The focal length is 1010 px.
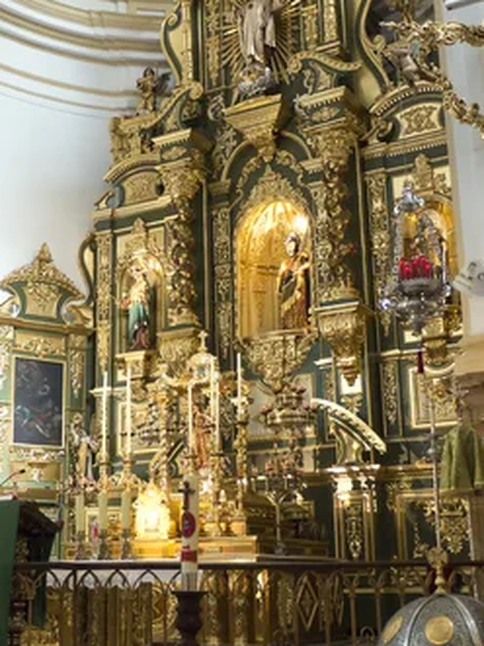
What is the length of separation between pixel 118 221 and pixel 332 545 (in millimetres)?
6037

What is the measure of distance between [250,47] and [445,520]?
700cm

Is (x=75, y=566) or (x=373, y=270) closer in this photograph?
(x=75, y=566)

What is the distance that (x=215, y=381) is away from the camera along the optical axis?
13.0 meters

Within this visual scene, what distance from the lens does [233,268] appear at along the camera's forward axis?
14.2 m

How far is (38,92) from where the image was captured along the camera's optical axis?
15.9 meters

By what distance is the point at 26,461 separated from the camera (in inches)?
565

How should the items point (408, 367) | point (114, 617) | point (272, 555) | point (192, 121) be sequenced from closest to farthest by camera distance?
point (114, 617), point (272, 555), point (408, 367), point (192, 121)

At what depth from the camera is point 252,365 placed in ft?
44.7

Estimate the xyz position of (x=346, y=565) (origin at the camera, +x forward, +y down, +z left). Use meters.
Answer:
(6.05, 1.43, -0.61)

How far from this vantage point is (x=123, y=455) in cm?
1392

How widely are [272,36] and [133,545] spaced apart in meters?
7.57

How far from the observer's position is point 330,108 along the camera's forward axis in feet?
43.9

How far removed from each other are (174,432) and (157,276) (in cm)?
251

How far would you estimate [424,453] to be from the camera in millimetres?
12210

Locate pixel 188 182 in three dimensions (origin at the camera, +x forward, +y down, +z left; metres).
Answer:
(14.35, -1.99, 0.76)

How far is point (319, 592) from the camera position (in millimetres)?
6208

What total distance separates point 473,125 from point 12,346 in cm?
825

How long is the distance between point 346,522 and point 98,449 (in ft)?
13.1

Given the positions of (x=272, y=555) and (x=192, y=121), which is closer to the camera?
(x=272, y=555)

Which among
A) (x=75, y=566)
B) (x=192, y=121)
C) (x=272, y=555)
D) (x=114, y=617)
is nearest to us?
(x=75, y=566)

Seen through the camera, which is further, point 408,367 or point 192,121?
point 192,121

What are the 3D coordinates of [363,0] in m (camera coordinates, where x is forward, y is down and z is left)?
(13.94, -4.39, -1.66)
